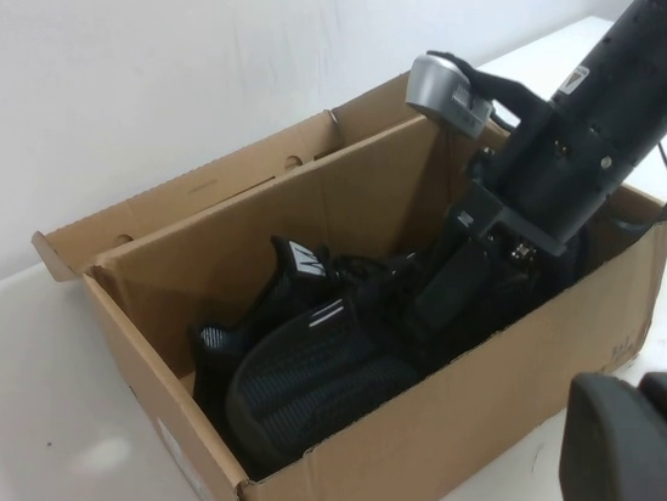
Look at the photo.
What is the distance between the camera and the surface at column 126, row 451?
about 20.6 inches
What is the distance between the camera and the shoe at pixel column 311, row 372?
about 17.1 inches
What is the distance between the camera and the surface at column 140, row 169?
about 29.4 inches
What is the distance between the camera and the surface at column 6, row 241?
about 27.7 inches
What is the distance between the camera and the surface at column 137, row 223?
about 27.6 inches
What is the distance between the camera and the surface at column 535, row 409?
about 18.9 inches
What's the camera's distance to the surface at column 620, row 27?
about 15.0 inches
